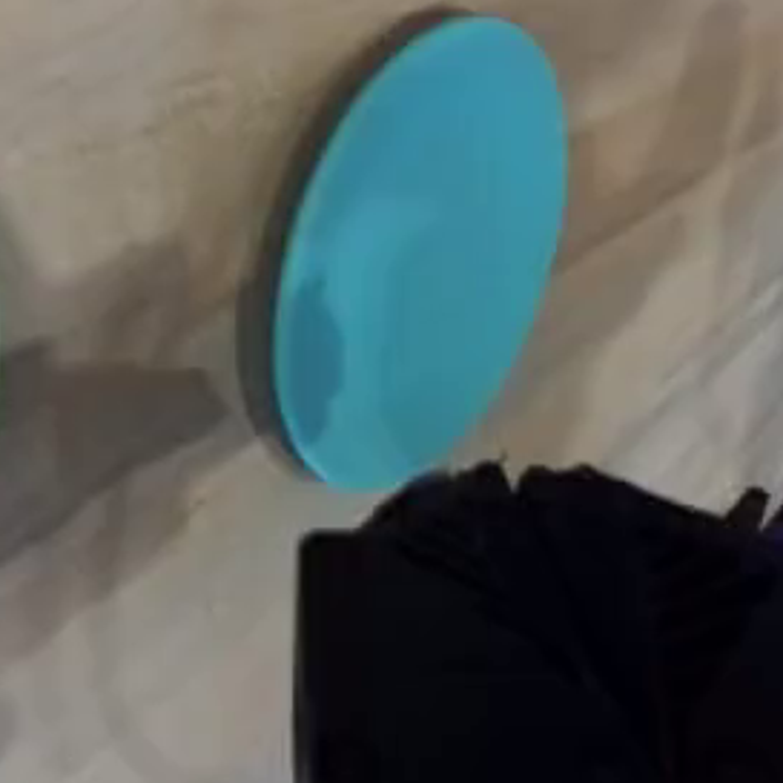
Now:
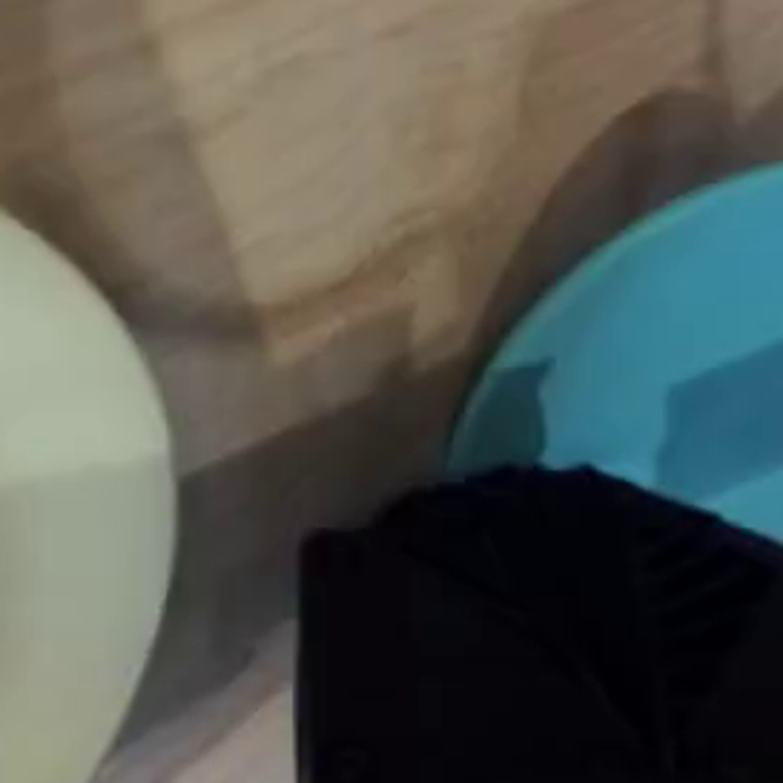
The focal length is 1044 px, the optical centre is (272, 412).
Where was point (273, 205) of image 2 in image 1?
[70, 47]
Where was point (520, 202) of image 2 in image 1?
[317, 82]
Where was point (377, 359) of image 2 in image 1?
[190, 212]
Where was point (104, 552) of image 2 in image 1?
out of view
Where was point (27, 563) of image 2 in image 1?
out of view
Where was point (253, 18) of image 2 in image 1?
out of view
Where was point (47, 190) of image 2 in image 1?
out of view
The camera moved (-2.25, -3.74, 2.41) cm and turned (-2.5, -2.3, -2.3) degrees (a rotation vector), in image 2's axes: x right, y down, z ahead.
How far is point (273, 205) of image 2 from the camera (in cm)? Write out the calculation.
Match in image 1: (70, 47)
Lens distortion: small
Without the rotation = (70, 47) rotated by (2.5, 2.3, 2.3) degrees = (126, -9)
Shift in y = -9 - 205 = -214 px
Pixels from centre = -9 - 412 = -421 px
Depth = (focal length × move down - pixels from centre × move ahead) / shift = (1044 × (-3.74) - (-421) × 2.41) / (-214) = (-3904.56 - (-1014.61)) / (-214) = -2889.95 / (-214) = 13.5 cm
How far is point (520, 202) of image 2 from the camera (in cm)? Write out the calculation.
Match in image 1: (317, 82)
Lens distortion: small
Without the rotation = (317, 82) rotated by (2.5, 2.3, 2.3) degrees = (374, 33)
Shift in y = 33 - 202 = -169 px
Pixels from centre = 33 - 412 = -379 px
Depth = (focal length × move down - pixels from centre × move ahead) / shift = (1044 × (-3.74) - (-379) × 2.41) / (-169) = (-3904.56 - (-913.39)) / (-169) = -2991.17 / (-169) = 17.7 cm
